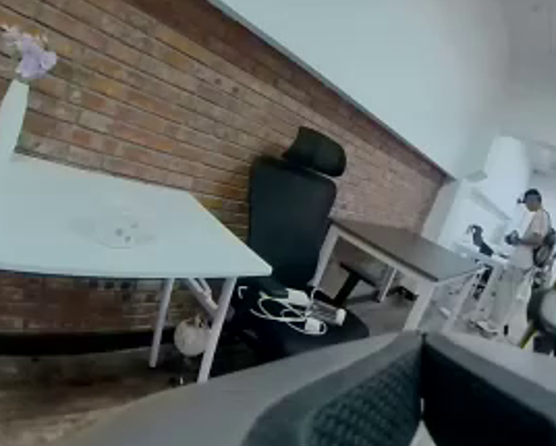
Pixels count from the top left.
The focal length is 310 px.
how far away is the surface at x=442, y=241 from the camera in this shot
=> 3.09 m
i need the depth for the surface at x=395, y=276
=> 3.20 m
So how far is the surface at x=442, y=241 from the surface at x=335, y=113?
=> 2.19 m
farther from camera: the surface at x=484, y=166 or the surface at x=335, y=113?
=> The surface at x=484, y=166
Who's closer to the camera, the surface at x=480, y=324 or the surface at x=378, y=200?
=> The surface at x=378, y=200
How far would I have to move to get from the surface at x=480, y=324 to the surface at x=484, y=166 in a straight line?
=> 1.77 m
